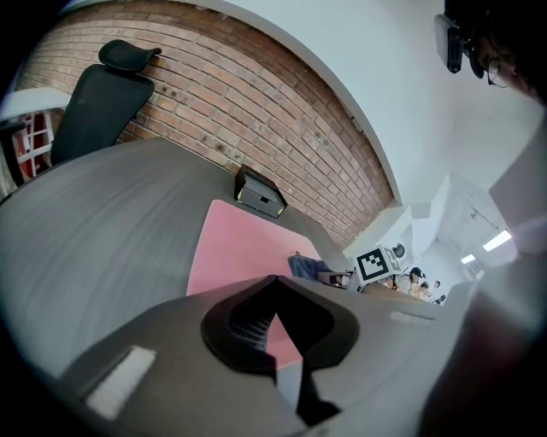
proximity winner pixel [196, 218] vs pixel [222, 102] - pixel [196, 218]
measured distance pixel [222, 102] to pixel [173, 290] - 703 millimeters
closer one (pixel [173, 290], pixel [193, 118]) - pixel [173, 290]
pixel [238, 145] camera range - 583 millimeters
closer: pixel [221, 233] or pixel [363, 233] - pixel [221, 233]
